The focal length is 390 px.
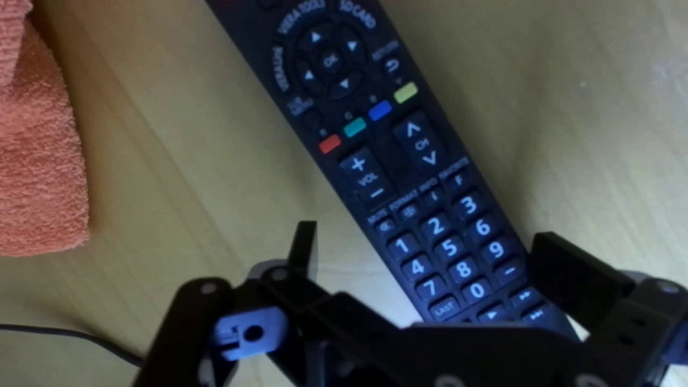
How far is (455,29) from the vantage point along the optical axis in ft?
0.509

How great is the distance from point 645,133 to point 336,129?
0.415 ft

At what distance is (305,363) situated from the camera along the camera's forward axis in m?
0.099

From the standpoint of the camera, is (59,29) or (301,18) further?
(59,29)

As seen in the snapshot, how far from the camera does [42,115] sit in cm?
15.3

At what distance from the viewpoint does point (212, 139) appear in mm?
173

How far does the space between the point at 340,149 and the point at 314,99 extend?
0.066 ft

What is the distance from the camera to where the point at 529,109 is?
0.161 m

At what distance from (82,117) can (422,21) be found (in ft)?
0.496

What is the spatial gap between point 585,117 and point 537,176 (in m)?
0.029

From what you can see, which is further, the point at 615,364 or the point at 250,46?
the point at 250,46

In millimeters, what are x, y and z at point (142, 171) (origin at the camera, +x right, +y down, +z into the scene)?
(-92, -11, 179)

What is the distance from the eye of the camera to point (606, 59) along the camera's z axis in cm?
15.4

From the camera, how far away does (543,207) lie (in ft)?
0.562

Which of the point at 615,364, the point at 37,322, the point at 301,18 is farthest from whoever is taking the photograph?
the point at 37,322

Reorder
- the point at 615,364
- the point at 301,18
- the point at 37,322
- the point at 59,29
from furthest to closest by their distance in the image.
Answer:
the point at 37,322
the point at 59,29
the point at 301,18
the point at 615,364

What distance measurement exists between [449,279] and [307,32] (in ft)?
0.349

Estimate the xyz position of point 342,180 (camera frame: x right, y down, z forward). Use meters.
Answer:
(-0.002, -0.006, 0.149)

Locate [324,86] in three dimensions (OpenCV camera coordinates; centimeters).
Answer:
(-0.8, -3.8, 14.0)

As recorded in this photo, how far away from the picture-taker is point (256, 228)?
182mm

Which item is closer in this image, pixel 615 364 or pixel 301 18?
pixel 615 364

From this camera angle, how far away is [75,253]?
7.56 inches

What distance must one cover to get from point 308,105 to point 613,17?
0.121m
